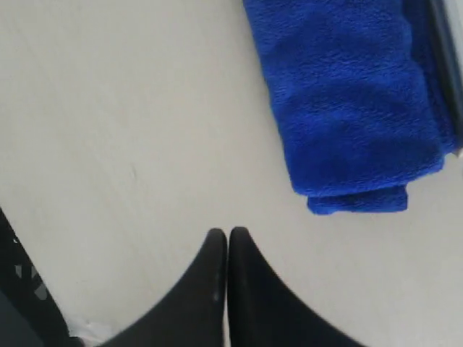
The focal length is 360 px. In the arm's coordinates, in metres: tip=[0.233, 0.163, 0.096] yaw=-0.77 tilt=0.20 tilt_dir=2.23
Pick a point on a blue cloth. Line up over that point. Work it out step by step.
Blue cloth: at (348, 101)
Spot straight below the gripper: (261, 159)
Gap right in the image ≈ 0.041 m
Gap up in the image ≈ 0.043 m
Image right, in the arm's axes = (cos(yaw), sin(yaw)) = (cos(-0.77), sin(-0.77)) = (0.718, -0.696)
Image up, in the arm's axes = (-sin(yaw), cos(yaw)) = (0.696, 0.718)
Move = gap right × image right + gap up × image up = 0.041 × (0.718, -0.696) + 0.043 × (0.696, 0.718) = (0.059, 0.002) m
New position = tip + move = (0.233, 0.163) + (0.059, 0.002) = (0.292, 0.165) m
Length of the move = √(0.059² + 0.002²) = 0.059 m
Lined up before moving (within 0.02 m)? 0.059 ≥ 0.02, so no
